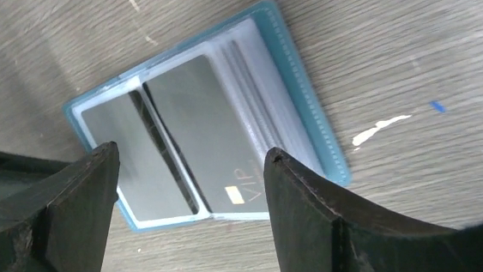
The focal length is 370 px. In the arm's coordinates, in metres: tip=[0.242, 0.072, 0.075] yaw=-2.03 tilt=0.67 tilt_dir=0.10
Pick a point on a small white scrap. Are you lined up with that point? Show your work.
Small white scrap: pixel (382, 124)
Where the gripper would land if it went straight down: (223, 121)
Offset right in the picture: about 0.074 m
Offset up in the picture: about 0.000 m
Picture right, in the arm's axes = (cos(yaw), sin(yaw)) = (cos(-2.03), sin(-2.03)) = (-0.443, -0.896)
Picture up, in the arm's axes = (-sin(yaw), cos(yaw)) = (0.896, -0.443)
Move = offset right * picture right + offset up * picture up = 0.074 * (-0.443, -0.896) + 0.000 * (0.896, -0.443) = (-0.033, -0.066) m
New position = tip + move = (0.242, 0.072) + (-0.033, -0.066) = (0.209, 0.006) m
Length of the move = sqrt((-0.033)^2 + (-0.066)^2) = 0.074 m
Lined up (within 0.02 m)? 0.074 >= 0.02, so no
